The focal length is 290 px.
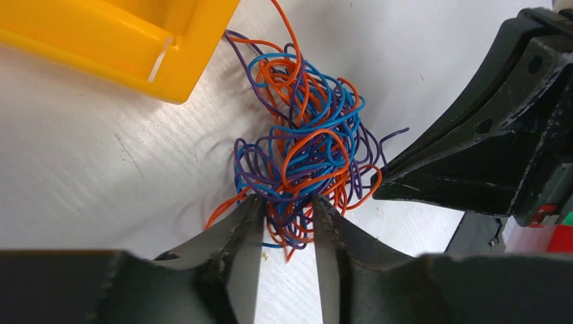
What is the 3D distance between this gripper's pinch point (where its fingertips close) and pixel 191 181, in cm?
5.1

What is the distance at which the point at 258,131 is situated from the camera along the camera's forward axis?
0.584 ft

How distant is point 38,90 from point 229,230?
0.329 feet

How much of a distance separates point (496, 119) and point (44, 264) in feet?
0.579

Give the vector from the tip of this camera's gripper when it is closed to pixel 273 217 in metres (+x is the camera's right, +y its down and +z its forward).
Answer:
(-0.005, 0.009, 0.005)

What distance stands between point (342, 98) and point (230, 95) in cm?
6.3

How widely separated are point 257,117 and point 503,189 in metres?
0.154

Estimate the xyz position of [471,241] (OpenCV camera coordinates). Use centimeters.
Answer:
(22.8, 9.5, 35.3)

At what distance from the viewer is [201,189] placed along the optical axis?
160mm

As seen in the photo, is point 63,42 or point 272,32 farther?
point 272,32

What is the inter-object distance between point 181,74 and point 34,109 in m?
0.064

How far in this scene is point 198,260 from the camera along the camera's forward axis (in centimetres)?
6.8

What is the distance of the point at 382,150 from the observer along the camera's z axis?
246 mm

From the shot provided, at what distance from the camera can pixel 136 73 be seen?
0.338 ft

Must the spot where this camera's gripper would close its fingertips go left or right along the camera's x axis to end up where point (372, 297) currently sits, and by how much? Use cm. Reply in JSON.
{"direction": "right", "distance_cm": 1.7}

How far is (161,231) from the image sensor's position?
15.0cm

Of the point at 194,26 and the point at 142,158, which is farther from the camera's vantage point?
the point at 142,158

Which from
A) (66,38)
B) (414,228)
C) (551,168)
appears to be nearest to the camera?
(66,38)

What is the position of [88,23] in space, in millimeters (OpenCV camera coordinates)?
(-60, -43, 89)

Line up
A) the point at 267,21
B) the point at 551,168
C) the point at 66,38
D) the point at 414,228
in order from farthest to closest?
the point at 414,228 → the point at 267,21 → the point at 551,168 → the point at 66,38

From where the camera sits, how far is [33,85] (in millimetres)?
118

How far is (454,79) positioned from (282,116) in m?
0.232

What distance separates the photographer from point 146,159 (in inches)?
5.67

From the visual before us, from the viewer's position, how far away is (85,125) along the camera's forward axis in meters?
0.129

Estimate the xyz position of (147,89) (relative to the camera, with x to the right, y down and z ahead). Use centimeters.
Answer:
(-5.2, -2.8, 11.0)

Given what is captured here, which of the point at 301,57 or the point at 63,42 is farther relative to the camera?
the point at 301,57

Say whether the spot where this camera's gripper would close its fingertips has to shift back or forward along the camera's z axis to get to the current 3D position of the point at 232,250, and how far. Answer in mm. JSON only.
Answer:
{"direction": "back", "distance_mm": 67}
